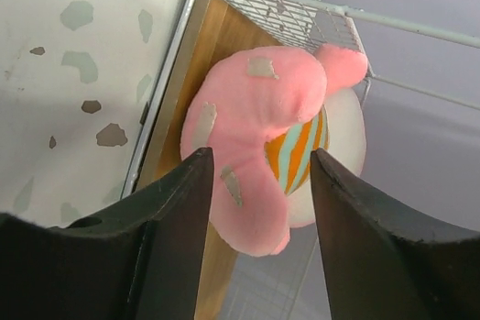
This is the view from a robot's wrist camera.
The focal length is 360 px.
> Can you tell how far the pink toy at (263,91) is from the camera? Measure in inches. A rough figure will do. Say it as you would aloud.
seven inches
